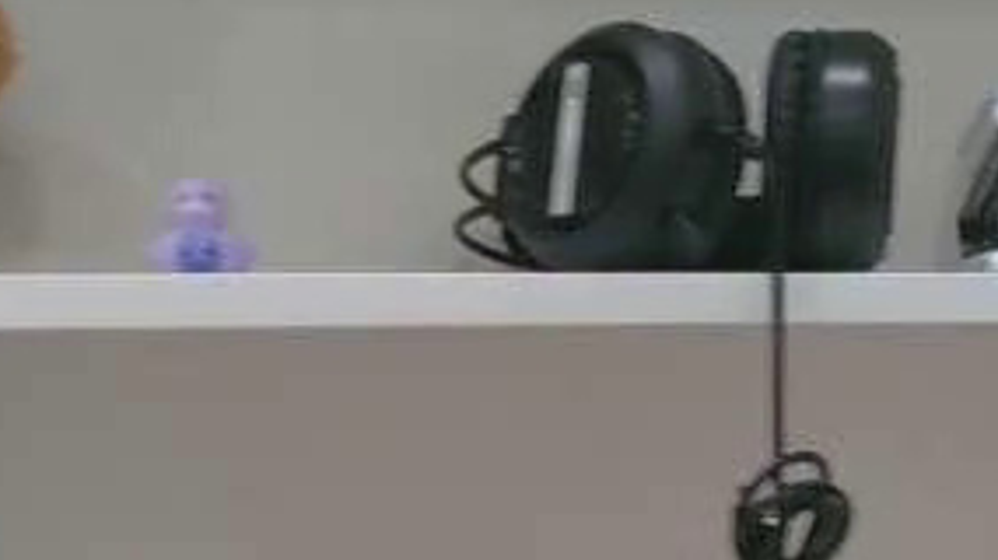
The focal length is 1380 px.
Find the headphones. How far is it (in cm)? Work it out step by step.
Pixel: (625, 152)
Edges: (484, 145), (894, 145)
Span in pixels = 894 − 484 = 410 px
Real span ≈ 16.2 cm
Depth = focal length × real span / span in pixels = 1380 × 16.2 / 410 = 54.5 cm
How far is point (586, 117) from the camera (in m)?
0.518
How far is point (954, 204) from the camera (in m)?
0.742
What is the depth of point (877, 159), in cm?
51.0
